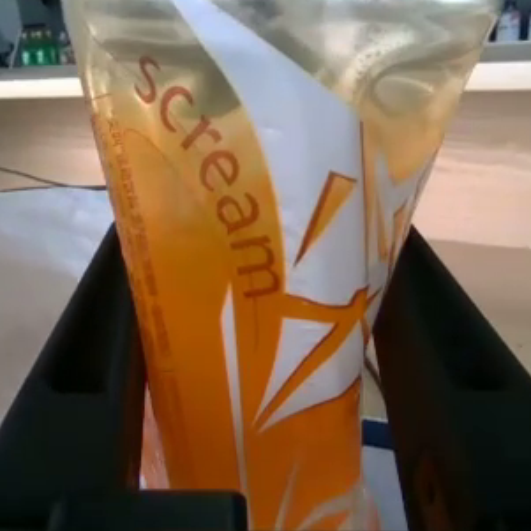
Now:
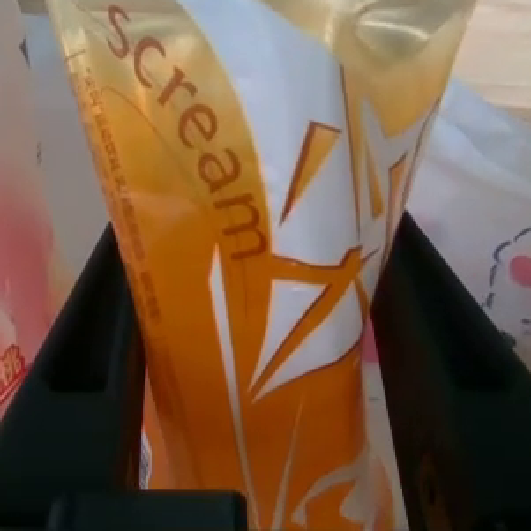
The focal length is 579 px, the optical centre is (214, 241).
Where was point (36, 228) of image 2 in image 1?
out of view
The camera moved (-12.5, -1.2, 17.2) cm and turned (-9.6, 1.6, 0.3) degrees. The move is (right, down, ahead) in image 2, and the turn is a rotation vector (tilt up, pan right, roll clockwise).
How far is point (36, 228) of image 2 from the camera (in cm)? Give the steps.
Same point in image 1: out of view, so can't triangulate
Depth by eye ≈ 15.4 cm
